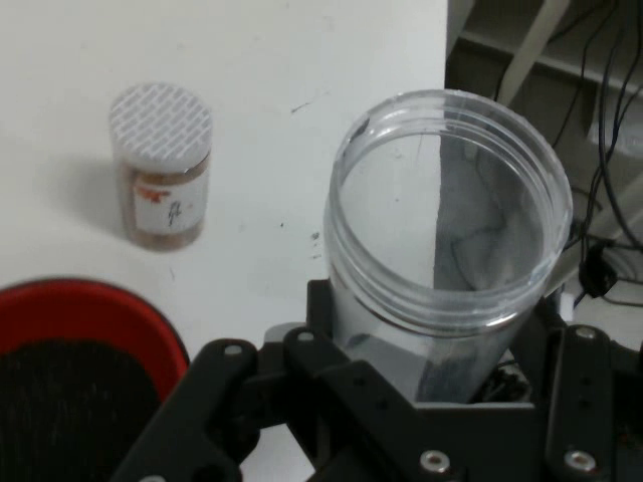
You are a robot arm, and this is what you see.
Prompt: How much extra distance from the camera does the surface at 519,16 have compared with the bowl at 90,321? Tell me briefly.
Response: Around 882 mm, I think.

Prompt: How much extra distance from the camera does the surface at 260,282 have compared with the surface at 83,318? Tell me briefly.
Response: Around 79 mm, I think.

Prompt: How much extra distance from the camera does the surface at 221,323 have compared with the surface at 3,303? Tell me briefly.
Response: Around 84 mm, I think.

Prompt: How much extra distance from the camera does the surface at 52,75 have compared with the surface at 46,423? Tell me briefly.
Response: Around 180 mm, I think.

Prompt: Distance between the bowl at 90,321 and the surface at 52,75 please
Tell me briefly.
Response: About 256 mm.

